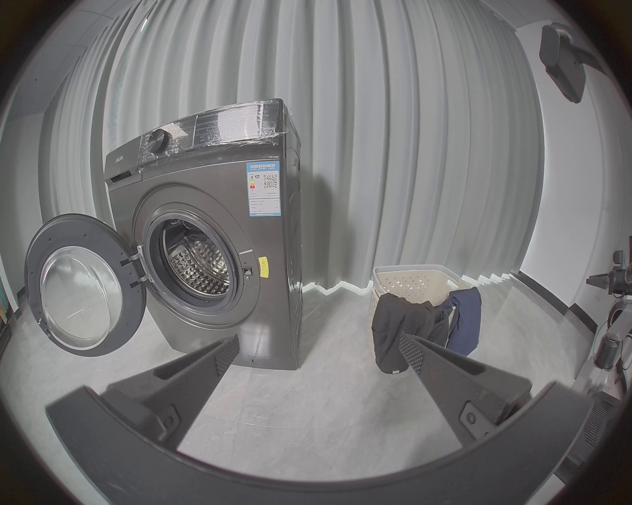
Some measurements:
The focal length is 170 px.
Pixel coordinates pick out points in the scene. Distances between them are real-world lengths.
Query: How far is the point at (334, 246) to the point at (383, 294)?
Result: Roughly 485 millimeters.
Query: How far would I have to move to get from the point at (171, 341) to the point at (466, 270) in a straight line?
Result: Around 1989 millimeters.
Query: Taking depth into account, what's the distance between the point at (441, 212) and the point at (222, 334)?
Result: Roughly 1329 millimeters in a straight line.
